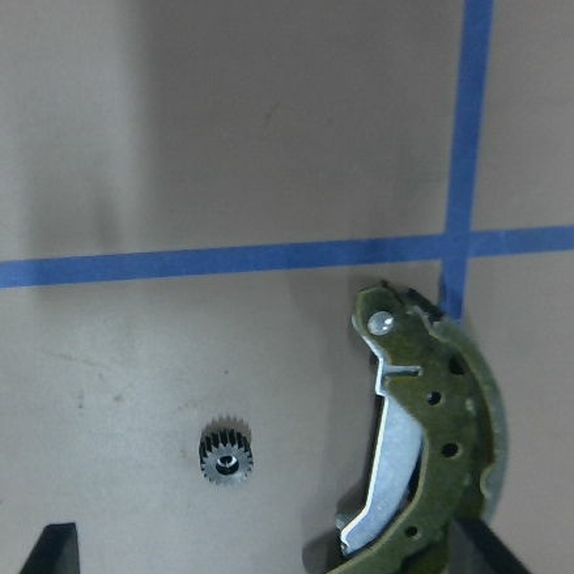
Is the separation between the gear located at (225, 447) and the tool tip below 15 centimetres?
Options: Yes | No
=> Yes
